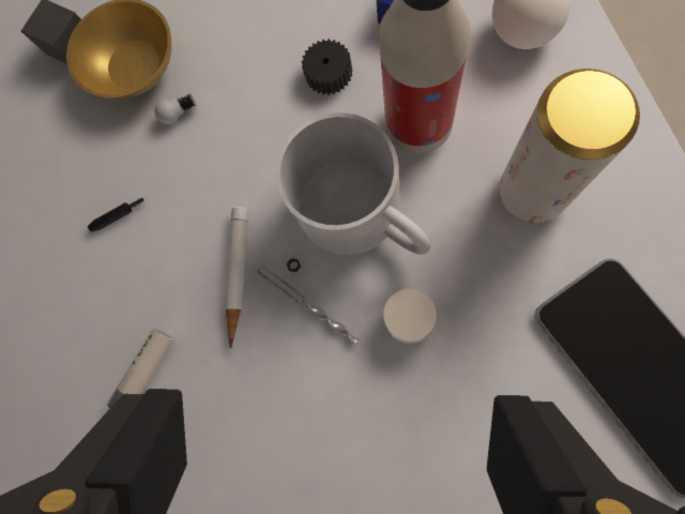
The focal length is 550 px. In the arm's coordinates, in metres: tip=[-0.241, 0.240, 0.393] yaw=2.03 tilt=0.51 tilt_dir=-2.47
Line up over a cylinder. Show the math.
Cylinder: pixel (409, 316)
Where the gripper would land: (386, 389)
Offset right in the image ≈ 0.017 m
Offset up in the image ≈ 0.051 m
Image right, in the arm's axes = (cos(yaw), sin(yaw)) = (cos(2.03), sin(2.03)) = (-0.443, 0.896)
Image up, in the arm's axes = (-sin(yaw), cos(yaw)) = (-0.896, -0.443)
Move = offset right · image right + offset up · image up = 0.017 · (-0.443, 0.896) + 0.051 · (-0.896, -0.443) = (-0.053, -0.007) m
New position = tip + move = (-0.241, 0.240) + (-0.053, -0.007) = (-0.294, 0.233) m
Distance to move = √((-0.053)² + (-0.007)²) = 0.053 m
Lined up before the move (within 0.02 m)? 0.053 ≥ 0.02, so no
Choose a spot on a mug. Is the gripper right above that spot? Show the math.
Mug: pixel (345, 185)
Where the gripper would land: (386, 389)
Offset right in the image ≈ -0.032 m
Offset up in the image ≈ 0.157 m
Image right, in the arm's axes = (cos(yaw), sin(yaw)) = (cos(2.03), sin(2.03)) = (-0.443, 0.896)
Image up, in the arm's axes = (-sin(yaw), cos(yaw)) = (-0.896, -0.443)
Move = offset right · image right + offset up · image up = -0.032 · (-0.443, 0.896) + 0.157 · (-0.896, -0.443) = (-0.126, -0.098) m
New position = tip + move = (-0.241, 0.240) + (-0.126, -0.098) = (-0.367, 0.142) m
Distance to move = √((-0.126)² + (-0.098)²) = 0.160 m
Lined up (within 0.02 m)? 0.160 ≥ 0.02, so no
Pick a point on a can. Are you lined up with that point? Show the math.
Can: pixel (567, 142)
Where the gripper would land: (386, 389)
Offset right in the image ≈ 0.101 m
Offset up in the image ≈ 0.132 m
Image right, in the arm's axes = (cos(yaw), sin(yaw)) = (cos(2.03), sin(2.03)) = (-0.443, 0.896)
Image up, in the arm's axes = (-sin(yaw), cos(yaw)) = (-0.896, -0.443)
Move = offset right · image right + offset up · image up = 0.101 · (-0.443, 0.896) + 0.132 · (-0.896, -0.443) = (-0.163, 0.032) m
New position = tip + move = (-0.241, 0.240) + (-0.163, 0.032) = (-0.404, 0.272) m
Distance to move = √((-0.163)² + 0.032²) = 0.166 m
Lined up (within 0.02 m)? 0.166 ≥ 0.02, so no
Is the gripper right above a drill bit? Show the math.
Drill bit: pixel (304, 302)
Where the gripper would land: (386, 389)
Offset right in the image ≈ -0.061 m
Offset up in the image ≈ 0.064 m
Image right, in the arm's axes = (cos(yaw), sin(yaw)) = (cos(2.03), sin(2.03)) = (-0.443, 0.896)
Image up, in the arm's axes = (-sin(yaw), cos(yaw)) = (-0.896, -0.443)
Move = offset right · image right + offset up · image up = -0.061 · (-0.443, 0.896) + 0.064 · (-0.896, -0.443) = (-0.030, -0.083) m
New position = tip + move = (-0.241, 0.240) + (-0.030, -0.083) = (-0.271, 0.157) m
Distance to move = √((-0.030)² + (-0.083)²) = 0.088 m
Lined up (within 0.02 m)? 0.088 ≥ 0.02, so no
